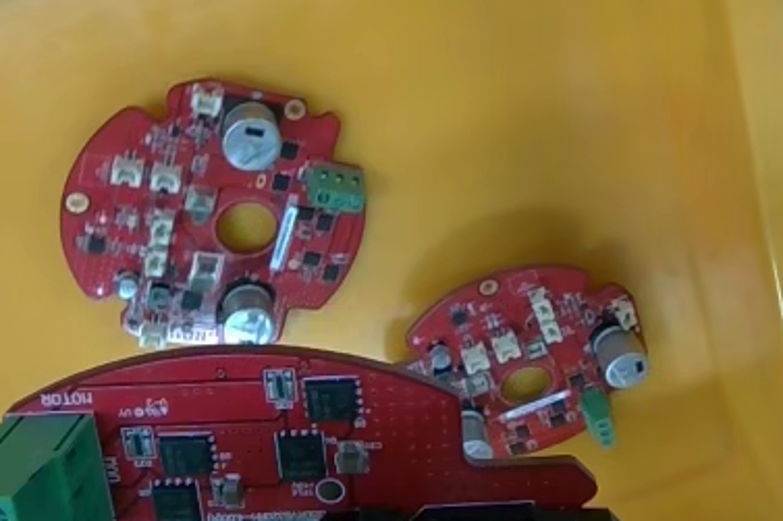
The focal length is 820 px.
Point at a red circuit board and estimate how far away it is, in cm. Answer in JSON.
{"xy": [148, 214], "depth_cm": 24.6}
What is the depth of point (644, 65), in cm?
26.7
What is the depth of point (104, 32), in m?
0.239
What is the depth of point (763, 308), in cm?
24.4
